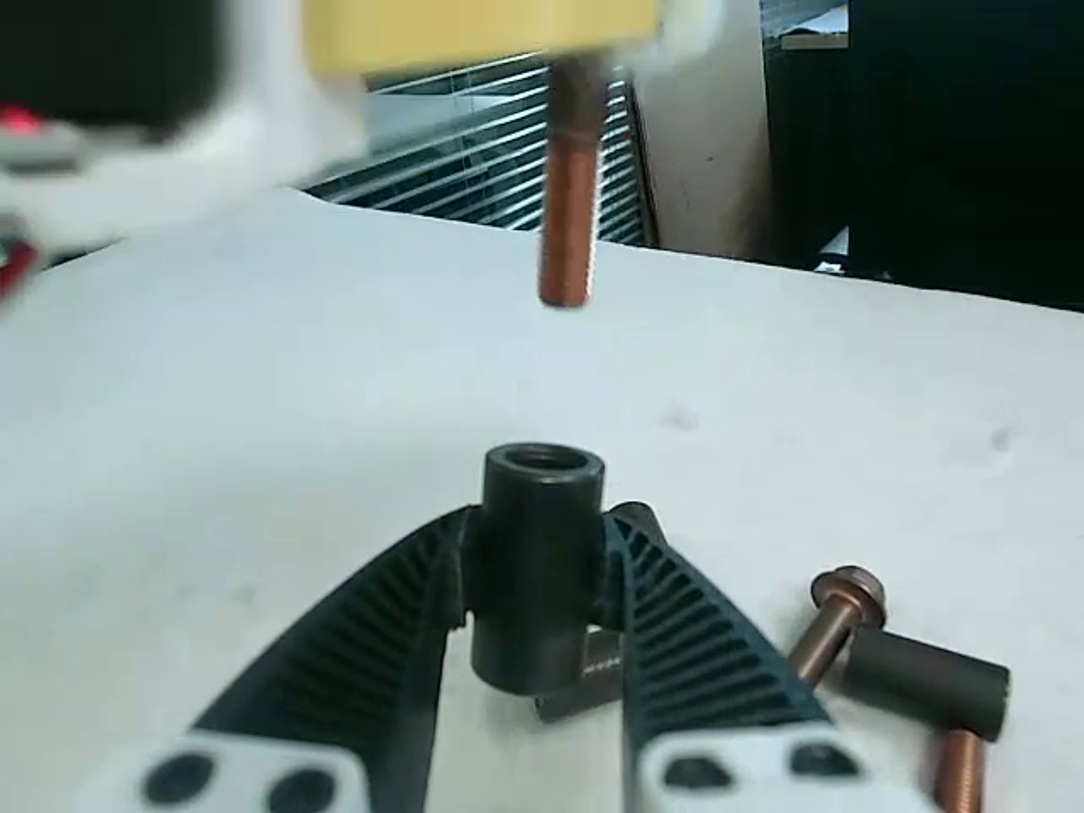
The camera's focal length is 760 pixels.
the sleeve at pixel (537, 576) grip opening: 2.2 centimeters
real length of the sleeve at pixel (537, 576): 4.0 centimeters
